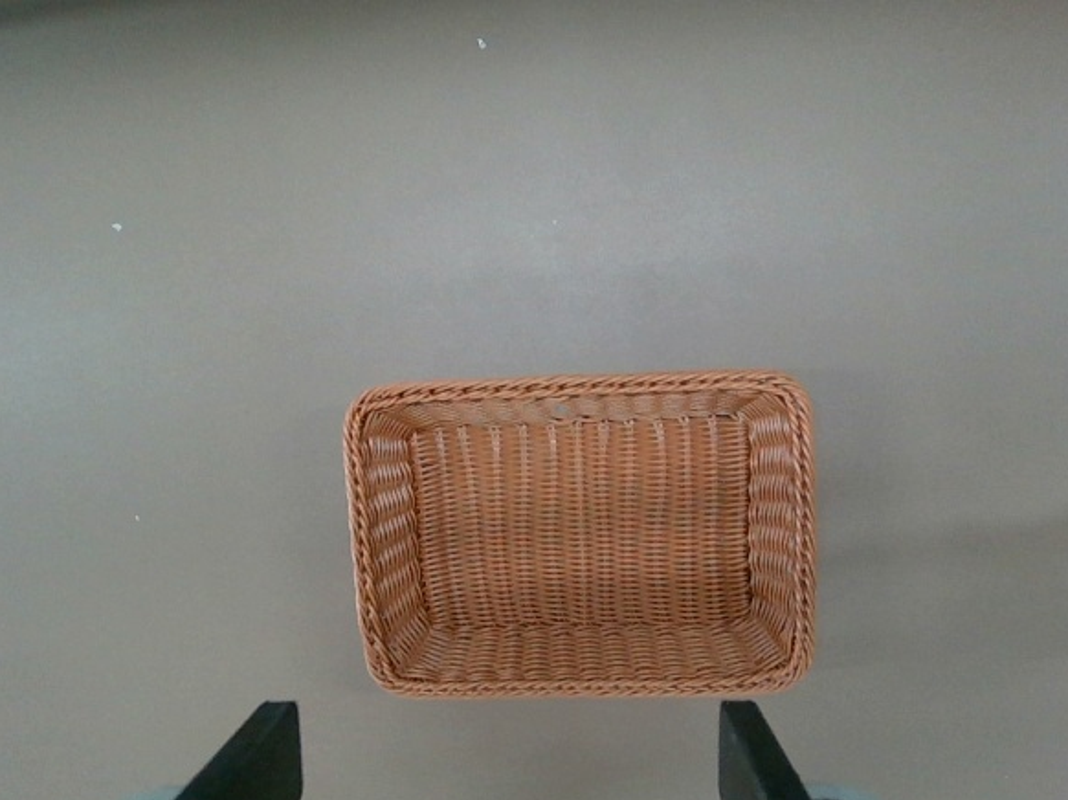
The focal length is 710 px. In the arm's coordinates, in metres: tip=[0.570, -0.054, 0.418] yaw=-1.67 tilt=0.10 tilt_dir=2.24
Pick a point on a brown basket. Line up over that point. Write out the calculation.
Brown basket: pixel (580, 668)
Spot straight below the gripper: (579, 445)
Offset right in the picture ≈ 0.000 m
Offset up in the picture ≈ -0.169 m
Picture right, in the arm's axes = (cos(yaw), sin(yaw)) = (cos(-1.67), sin(-1.67)) = (-0.099, -0.995)
Picture up, in the arm's axes = (-sin(yaw), cos(yaw)) = (0.995, -0.099)
Move = offset right × picture right + offset up × picture up = 0.000 × (-0.099, -0.995) + (-0.169) × (0.995, -0.099) = (-0.168, 0.017) m
Goal = tip + move = (0.570, -0.054) + (-0.168, 0.017) = (0.402, -0.037) m
Length of the move = √((-0.168)² + 0.017²) = 0.169 m
Lined up already (within 0.02 m)? 0.169 ≥ 0.02, so no
